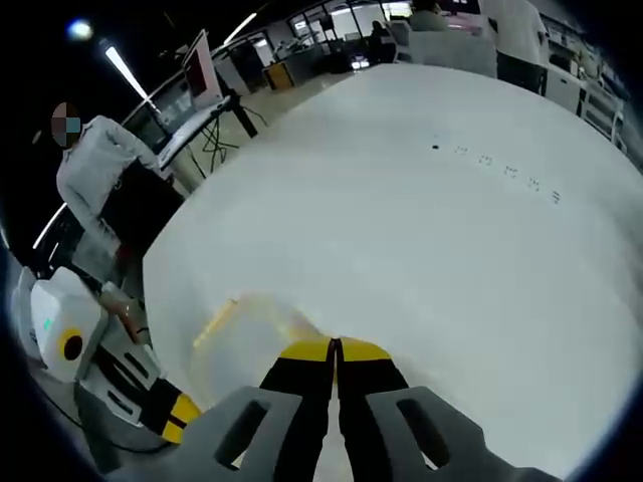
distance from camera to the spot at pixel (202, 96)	0.46 m
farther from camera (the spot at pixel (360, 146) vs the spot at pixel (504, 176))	the spot at pixel (360, 146)
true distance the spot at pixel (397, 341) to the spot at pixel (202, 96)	0.78 m
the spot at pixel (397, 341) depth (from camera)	0.17 m
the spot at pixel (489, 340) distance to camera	0.14 m
